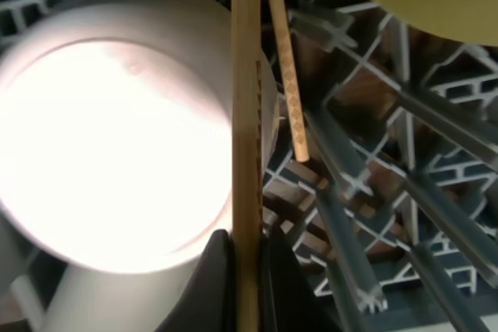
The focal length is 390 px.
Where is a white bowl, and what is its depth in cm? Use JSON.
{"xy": [105, 110], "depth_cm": 12.3}
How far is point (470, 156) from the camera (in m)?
0.219
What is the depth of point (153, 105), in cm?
12.3
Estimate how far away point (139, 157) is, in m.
0.129
